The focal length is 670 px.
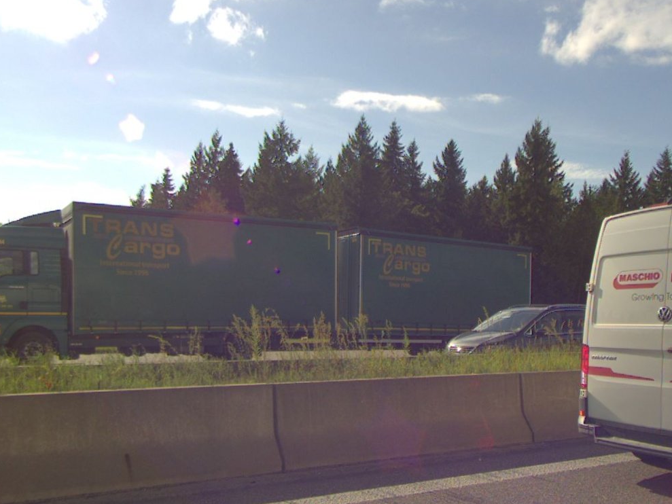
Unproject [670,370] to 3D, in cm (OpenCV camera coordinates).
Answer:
(262, 89, 523)

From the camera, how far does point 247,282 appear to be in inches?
750

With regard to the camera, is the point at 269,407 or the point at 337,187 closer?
the point at 269,407

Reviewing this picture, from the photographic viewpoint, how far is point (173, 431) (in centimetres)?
605

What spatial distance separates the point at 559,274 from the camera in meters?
6.28

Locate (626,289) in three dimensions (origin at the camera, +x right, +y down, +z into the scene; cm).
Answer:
(243, 31, 566)

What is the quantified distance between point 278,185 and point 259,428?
64105 mm

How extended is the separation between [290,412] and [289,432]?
0.65ft

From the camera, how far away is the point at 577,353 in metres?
5.98

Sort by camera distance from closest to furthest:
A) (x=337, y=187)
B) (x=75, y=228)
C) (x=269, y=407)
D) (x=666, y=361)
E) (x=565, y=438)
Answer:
(x=666, y=361), (x=565, y=438), (x=269, y=407), (x=75, y=228), (x=337, y=187)

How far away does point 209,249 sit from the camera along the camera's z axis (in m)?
18.5

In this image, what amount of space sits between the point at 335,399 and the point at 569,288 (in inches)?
103

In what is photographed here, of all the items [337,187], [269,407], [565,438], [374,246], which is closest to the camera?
[565,438]

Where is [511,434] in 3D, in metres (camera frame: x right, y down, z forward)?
(2.15, 2.14, 8.05)

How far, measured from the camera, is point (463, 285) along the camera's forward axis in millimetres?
23529

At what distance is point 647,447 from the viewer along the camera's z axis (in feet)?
17.4

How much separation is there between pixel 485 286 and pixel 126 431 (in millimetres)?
19627

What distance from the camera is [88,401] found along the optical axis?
5.72 m

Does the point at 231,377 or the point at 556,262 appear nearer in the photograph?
the point at 556,262

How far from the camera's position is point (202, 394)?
6270mm

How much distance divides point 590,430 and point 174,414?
3.73m

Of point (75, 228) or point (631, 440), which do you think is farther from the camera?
point (75, 228)

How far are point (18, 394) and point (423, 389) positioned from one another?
4.30 meters
